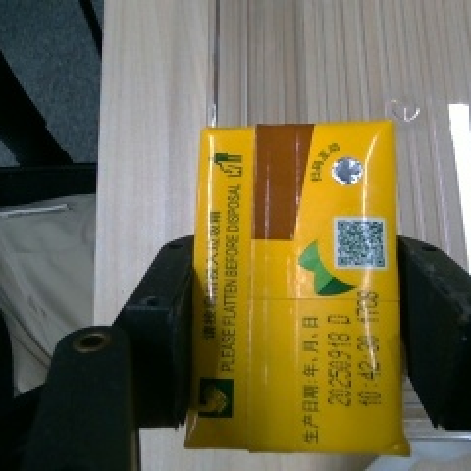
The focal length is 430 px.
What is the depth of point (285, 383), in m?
0.07
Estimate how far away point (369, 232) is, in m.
0.07
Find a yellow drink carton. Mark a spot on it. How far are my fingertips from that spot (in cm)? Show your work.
Where the fingertips would meet: at (288, 260), depth ~ 11.2 cm
Yellow drink carton: at (295, 244), depth ~ 6.9 cm
Ahead = object depth - fingertip depth = 6.9 - 11.2 = -4.3 cm
Right of the fingertips ~ -0.2 cm
Down from the fingertips ~ -0.5 cm
Straight-line distance = sqrt(ahead**2 + right**2 + down**2) = sqrt((-4.3)**2 + (-0.2)**2 + (-0.5)**2) = 4.3 cm
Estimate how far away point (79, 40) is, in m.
0.95
